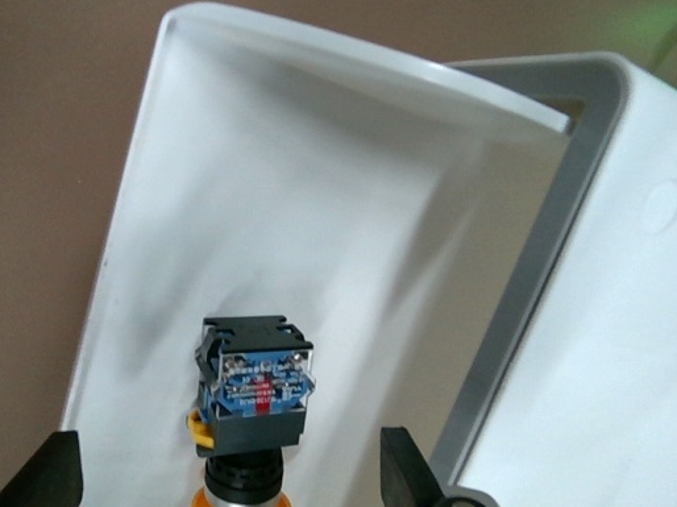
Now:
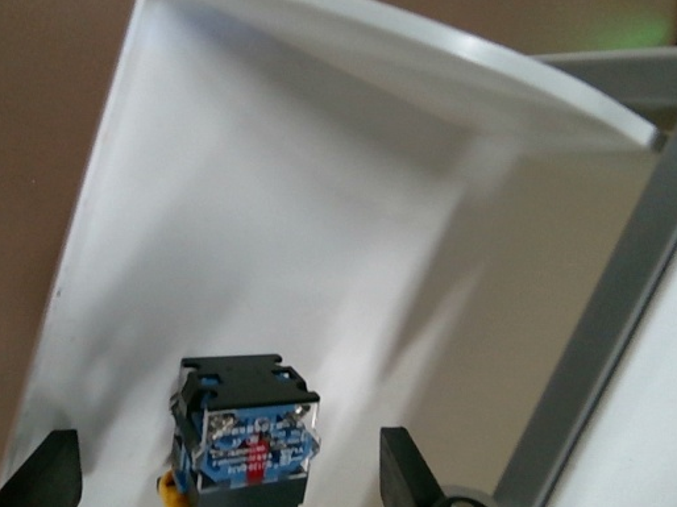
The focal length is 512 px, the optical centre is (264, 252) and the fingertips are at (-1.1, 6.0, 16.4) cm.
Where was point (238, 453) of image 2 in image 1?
[248, 389]
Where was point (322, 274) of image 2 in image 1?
[320, 247]
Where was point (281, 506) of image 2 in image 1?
[285, 434]
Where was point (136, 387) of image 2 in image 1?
[168, 341]
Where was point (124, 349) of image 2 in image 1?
[158, 310]
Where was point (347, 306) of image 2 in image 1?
[342, 274]
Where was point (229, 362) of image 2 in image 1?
[242, 321]
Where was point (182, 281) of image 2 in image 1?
[203, 255]
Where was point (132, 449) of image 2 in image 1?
[166, 392]
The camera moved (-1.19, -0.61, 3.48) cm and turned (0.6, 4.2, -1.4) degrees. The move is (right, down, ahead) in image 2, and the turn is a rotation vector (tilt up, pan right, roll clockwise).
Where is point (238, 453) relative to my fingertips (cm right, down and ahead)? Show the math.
Same point in image 1: (248, 389)
Lens distortion: small
Corrected for the turn = (248, 389) rotated by (-0.6, -4.2, 1.4) degrees = (207, 395)
Parallax in y = 395 - 453 = -58 px
Pixels from centre = 395 - 252 = 143 px
Depth = (focal length * move down - pixels from centre * move ahead) / parallax = (512 * (-0.61) - 143 * 3.48) / (-58) = (-312.32 - 497.64) / (-58) = -809.96 / (-58) = 14.0 cm
Right of the camera = (x - centre x) * depth / focal length = (238 - 264) * 14.0 / 512 = -0.7 cm
Down from the camera = (y - centre y) * depth / focal length = (453 - 252) * 14.0 / 512 = 5.5 cm
From the fingertips = (right, down, depth) - fingertips = (-0.7, 5.5, 14.0) - (-1.1, 6.0, 16.4) = (0.4, -0.5, -2.4) cm
Between the fingers? yes
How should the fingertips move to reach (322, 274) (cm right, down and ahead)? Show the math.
Same point in image 1: (320, 247)
Lens distortion: small
Corrected for the turn = (320, 247) rotated by (-0.6, -4.2, 1.4) degrees = (282, 253)
Parallax in x = 282 - 322 = -40 px
Pixels from centre = 282 - 264 = 18 px
Depth = (focal length * move right - pixels from centre * move ahead) / parallax = (512 * (-1.19) - 18 * 3.48) / (-40) = (-609.28 - 62.64) / (-40) = -671.92 / (-40) = 16.8 cm
Right of the camera = (x - centre x) * depth / focal length = (322 - 264) * 16.8 / 512 = 1.9 cm
Down from the camera = (y - centre y) * depth / focal length = (274 - 252) * 16.8 / 512 = 0.7 cm
From the fingertips = (right, down, depth) - fingertips = (1.9, 0.7, 16.8) - (-1.1, 6.0, 16.4) = (3.0, -5.3, 0.4) cm
Between the fingers? no
